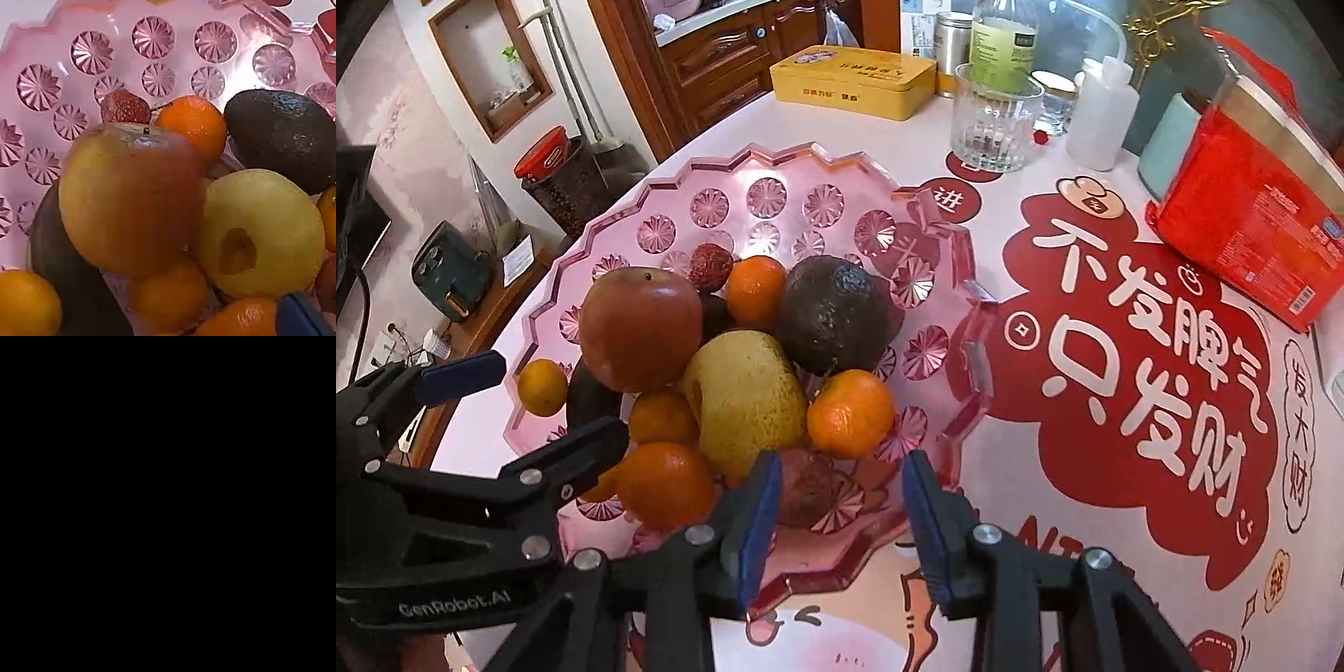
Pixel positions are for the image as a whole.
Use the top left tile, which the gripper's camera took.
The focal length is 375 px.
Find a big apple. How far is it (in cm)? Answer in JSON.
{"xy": [129, 198], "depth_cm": 13.9}
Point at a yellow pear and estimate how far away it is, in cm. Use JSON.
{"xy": [259, 235], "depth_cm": 15.6}
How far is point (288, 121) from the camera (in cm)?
18.0
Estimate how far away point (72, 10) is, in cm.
21.7
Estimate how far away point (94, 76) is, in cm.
23.3
